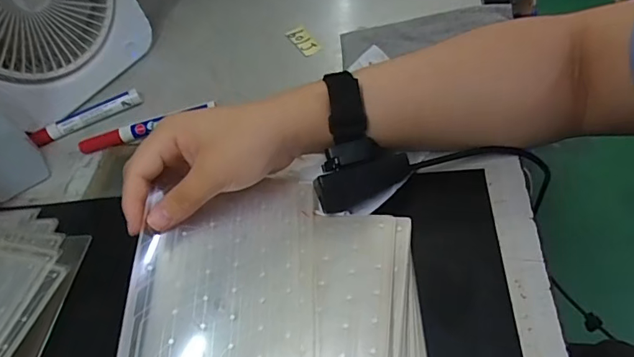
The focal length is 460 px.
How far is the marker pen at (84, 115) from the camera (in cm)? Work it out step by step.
Edge pixels: (31, 140), (141, 95)
True size parallel to the image plane ≈ 12.2 cm
Apparent size = √((141 - 31)² + (140 - 95)²) = 119 px
Distance = focal length × true size / apparent size = 460 × 12.2 / 119 = 47.2 cm
